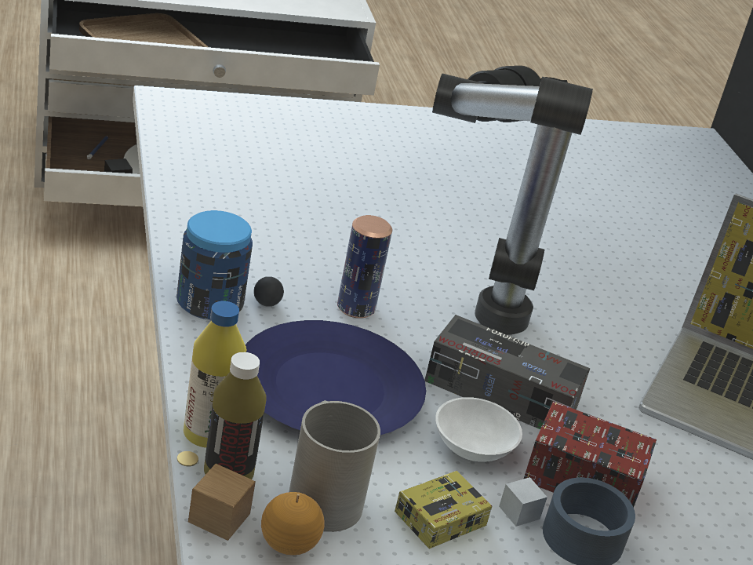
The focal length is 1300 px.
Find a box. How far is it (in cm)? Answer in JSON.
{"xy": [442, 509], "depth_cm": 140.9}
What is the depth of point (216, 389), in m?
1.39
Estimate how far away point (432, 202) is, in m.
2.05
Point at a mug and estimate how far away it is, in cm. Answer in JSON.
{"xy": [334, 468], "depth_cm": 134.5}
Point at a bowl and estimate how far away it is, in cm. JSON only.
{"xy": [478, 428], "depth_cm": 157.9}
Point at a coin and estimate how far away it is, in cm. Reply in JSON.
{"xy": [187, 458], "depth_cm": 144.9}
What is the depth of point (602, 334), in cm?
181.3
